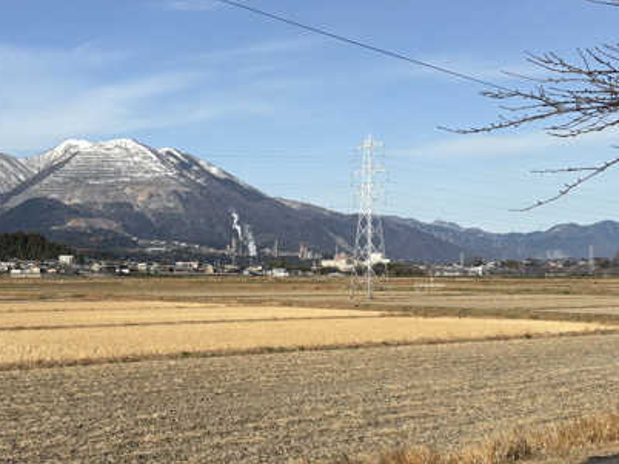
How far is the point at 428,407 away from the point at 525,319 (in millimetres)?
45683

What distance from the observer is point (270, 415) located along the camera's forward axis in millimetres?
23385

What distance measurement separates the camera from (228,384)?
99.0 feet

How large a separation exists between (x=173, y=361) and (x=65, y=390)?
994 cm

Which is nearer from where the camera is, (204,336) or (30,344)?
(30,344)

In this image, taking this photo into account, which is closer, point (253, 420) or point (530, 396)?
point (253, 420)

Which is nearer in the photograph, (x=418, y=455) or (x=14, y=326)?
(x=418, y=455)

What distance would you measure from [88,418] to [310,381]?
420 inches

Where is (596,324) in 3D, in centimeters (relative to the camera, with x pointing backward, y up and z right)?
(-6496, -675, 2079)

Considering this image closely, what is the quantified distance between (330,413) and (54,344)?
72.2ft

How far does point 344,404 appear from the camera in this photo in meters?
25.6

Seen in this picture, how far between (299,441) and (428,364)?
19.0m

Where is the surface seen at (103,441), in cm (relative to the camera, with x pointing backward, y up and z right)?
(-1908, -466, -457)

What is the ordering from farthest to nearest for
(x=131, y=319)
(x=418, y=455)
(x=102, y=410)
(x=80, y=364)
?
(x=131, y=319) > (x=80, y=364) > (x=102, y=410) > (x=418, y=455)

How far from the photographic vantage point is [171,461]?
1692cm

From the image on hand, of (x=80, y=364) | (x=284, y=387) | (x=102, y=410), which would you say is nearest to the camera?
(x=102, y=410)

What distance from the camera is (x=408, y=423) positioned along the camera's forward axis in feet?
72.8

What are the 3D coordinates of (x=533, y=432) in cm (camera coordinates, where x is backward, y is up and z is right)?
(-1844, -416, 462)

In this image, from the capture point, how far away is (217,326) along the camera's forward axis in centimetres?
5694

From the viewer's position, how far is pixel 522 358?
1612 inches

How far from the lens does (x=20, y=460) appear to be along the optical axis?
1701 cm

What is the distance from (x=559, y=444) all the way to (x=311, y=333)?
116ft

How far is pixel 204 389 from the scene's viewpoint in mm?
28823
